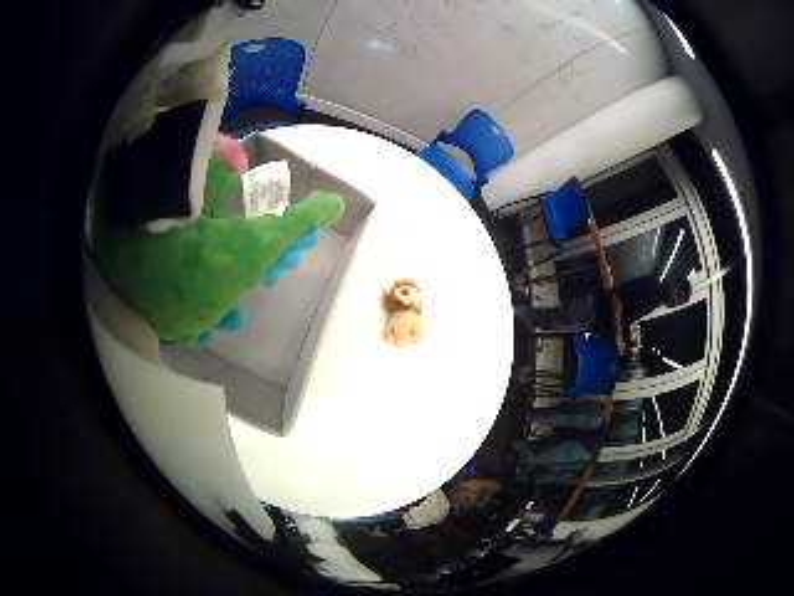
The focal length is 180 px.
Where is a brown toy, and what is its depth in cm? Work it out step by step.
Pixel: (400, 299)
Edges: (404, 279), (404, 346)
Apparent size = 346 − 279 = 67 px
Physical size ≈ 13.8 cm
Depth = focal length × physical size / apparent size = 180 × 13.8 / 67 = 37.1 cm
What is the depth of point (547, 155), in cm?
148.2
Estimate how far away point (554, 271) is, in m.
2.315
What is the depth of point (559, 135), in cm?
132.3
